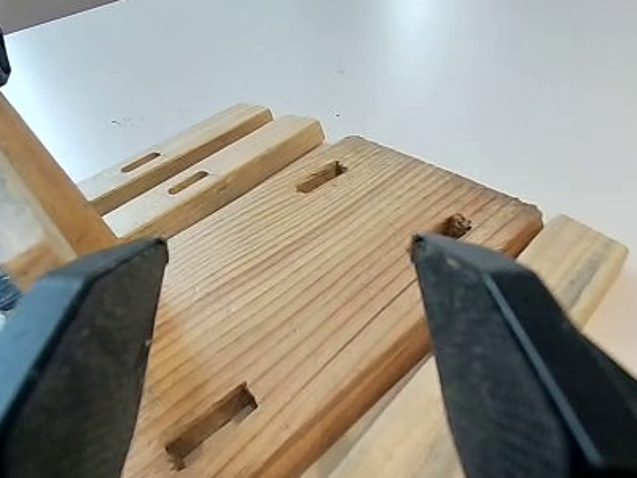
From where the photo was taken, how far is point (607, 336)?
0.595 feet

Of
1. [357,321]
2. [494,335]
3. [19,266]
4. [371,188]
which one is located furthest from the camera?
[371,188]

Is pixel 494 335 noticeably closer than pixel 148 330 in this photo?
Yes

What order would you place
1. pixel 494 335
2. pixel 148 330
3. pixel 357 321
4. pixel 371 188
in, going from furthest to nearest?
1. pixel 371 188
2. pixel 357 321
3. pixel 148 330
4. pixel 494 335

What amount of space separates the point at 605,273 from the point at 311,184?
0.137 meters

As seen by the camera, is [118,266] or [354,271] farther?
[354,271]

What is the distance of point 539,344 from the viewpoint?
6.2 centimetres

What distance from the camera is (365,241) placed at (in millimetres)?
208

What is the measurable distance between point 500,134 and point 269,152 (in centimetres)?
14.0

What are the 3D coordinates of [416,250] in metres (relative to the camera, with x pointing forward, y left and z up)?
(0.102, -0.020, -0.002)

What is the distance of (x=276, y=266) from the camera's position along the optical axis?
0.206 meters

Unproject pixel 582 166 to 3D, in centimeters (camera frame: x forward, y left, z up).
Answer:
(25.9, -13.9, 3.9)

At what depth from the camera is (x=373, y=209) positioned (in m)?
0.224

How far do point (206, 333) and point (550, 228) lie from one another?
14.5cm

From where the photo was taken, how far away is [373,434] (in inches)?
5.77

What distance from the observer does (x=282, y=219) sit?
230mm

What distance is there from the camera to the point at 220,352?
0.581ft

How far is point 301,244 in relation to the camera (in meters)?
0.214

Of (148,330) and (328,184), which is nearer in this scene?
(148,330)

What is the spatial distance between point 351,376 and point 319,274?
48mm

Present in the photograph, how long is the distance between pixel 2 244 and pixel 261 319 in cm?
9.0

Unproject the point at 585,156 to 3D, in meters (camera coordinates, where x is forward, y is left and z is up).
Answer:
(0.264, -0.144, 0.045)
